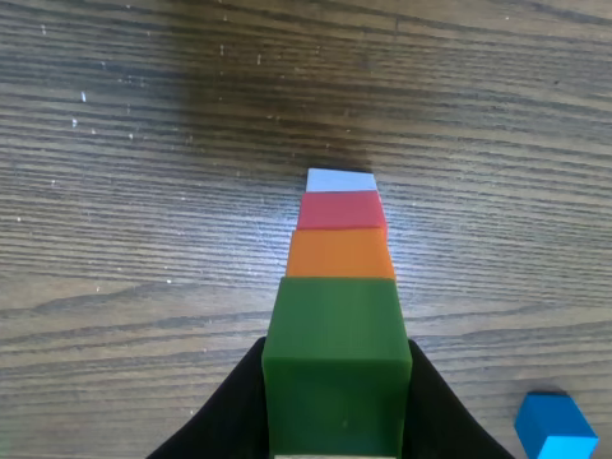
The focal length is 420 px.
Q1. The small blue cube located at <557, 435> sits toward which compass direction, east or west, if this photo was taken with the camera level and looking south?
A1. west

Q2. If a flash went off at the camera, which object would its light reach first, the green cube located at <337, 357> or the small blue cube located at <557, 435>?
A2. the green cube

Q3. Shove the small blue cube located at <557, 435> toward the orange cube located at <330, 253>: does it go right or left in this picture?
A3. left

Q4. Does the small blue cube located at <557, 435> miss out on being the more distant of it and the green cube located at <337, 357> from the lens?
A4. no

